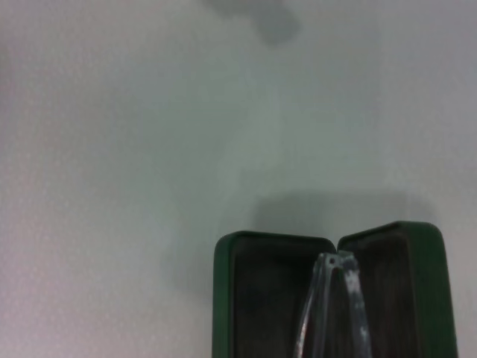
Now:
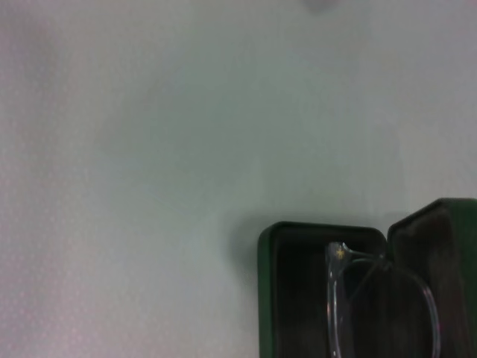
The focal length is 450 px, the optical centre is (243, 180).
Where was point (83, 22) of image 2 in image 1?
[40, 35]
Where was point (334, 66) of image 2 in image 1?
[295, 74]
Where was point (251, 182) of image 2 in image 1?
[204, 193]
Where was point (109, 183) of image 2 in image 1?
[61, 196]
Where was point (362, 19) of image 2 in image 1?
[328, 25]
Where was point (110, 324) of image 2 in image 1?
[57, 332]
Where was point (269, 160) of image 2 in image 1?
[223, 171]
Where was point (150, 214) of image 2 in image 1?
[101, 226]
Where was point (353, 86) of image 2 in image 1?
[314, 95]
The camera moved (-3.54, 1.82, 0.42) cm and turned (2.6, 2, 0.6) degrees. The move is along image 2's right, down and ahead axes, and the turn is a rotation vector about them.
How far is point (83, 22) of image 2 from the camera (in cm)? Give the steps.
Match in image 1: (40, 35)
Lens distortion: small
Corrected for the turn = (40, 35) rotated by (-2.6, -2, -0.6) degrees = (22, 57)
Shift in x = 22 − 83 = -61 px
Pixels from centre = 22 − 243 = -221 px
Depth = (focal length × move right − pixels from centre × move ahead) / shift = (450 × (-3.54) − (-221) × 0.42) / (-61) = (-1593 − (-92.82)) / (-61) = -1500.18 / (-61) = 24.6 cm
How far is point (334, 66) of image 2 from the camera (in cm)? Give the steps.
Match in image 1: (295, 74)
Lens distortion: small
Corrected for the turn = (295, 74) rotated by (-2.6, -2, -0.6) degrees = (278, 95)
Shift in x = 278 − 334 = -56 px
Pixels from centre = 278 − 243 = 35 px
Depth = (focal length × move right − pixels from centre × move ahead) / shift = (450 × (-3.54) − 35 × 0.42) / (-56) = (-1593 − 14.7) / (-56) = -1607.7 / (-56) = 28.7 cm
